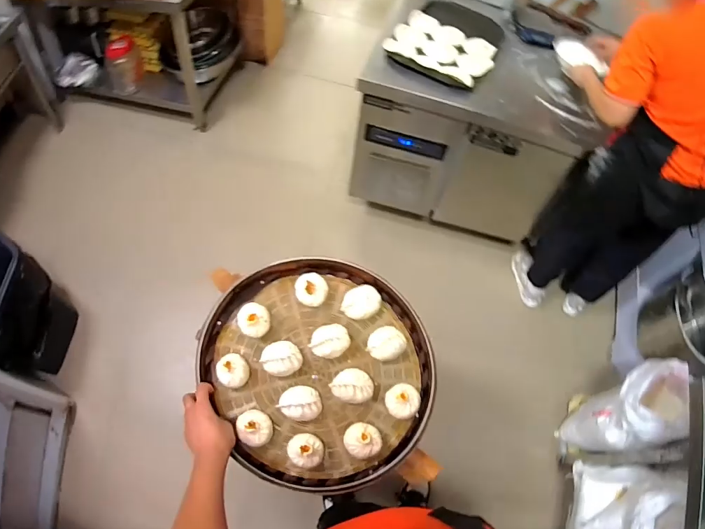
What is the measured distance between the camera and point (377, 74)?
1.147m

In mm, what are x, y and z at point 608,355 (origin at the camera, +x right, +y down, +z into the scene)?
(1111, 432, 1643)

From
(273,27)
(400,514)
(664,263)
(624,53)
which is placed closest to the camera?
(400,514)

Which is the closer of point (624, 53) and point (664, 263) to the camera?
point (624, 53)

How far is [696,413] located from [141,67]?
2629 mm

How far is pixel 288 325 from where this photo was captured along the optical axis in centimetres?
81.8

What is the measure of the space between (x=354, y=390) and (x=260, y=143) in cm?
153.3

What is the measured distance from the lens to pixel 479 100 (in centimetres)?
112.4

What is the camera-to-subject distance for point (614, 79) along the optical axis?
31.76 inches

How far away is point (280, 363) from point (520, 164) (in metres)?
0.971

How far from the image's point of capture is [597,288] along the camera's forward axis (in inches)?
61.65

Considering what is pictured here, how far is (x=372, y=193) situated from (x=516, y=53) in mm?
740

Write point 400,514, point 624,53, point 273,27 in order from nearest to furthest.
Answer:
point 400,514 < point 624,53 < point 273,27

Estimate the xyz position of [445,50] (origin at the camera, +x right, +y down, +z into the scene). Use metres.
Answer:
(0.263, -0.655, 1.187)

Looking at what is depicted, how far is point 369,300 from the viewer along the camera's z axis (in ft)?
2.621

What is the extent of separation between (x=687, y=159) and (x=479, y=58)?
68.7 cm

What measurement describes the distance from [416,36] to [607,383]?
156.7 centimetres

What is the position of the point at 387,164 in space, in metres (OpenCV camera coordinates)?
(0.115, -0.342, 1.450)

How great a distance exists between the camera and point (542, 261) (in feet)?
5.192

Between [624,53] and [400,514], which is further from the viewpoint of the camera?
[624,53]

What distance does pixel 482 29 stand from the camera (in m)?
1.237

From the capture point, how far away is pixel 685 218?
0.917 metres
